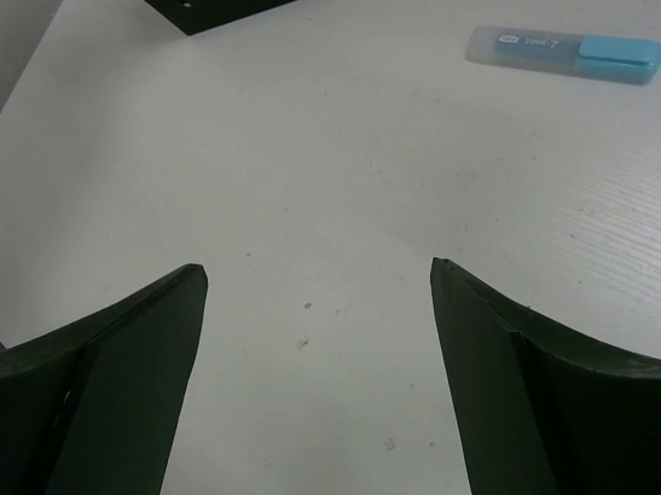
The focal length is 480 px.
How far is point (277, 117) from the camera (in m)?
0.411
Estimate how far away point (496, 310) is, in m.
0.098
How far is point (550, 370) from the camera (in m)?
0.069
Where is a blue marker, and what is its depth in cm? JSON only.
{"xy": [628, 60], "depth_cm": 28.4}
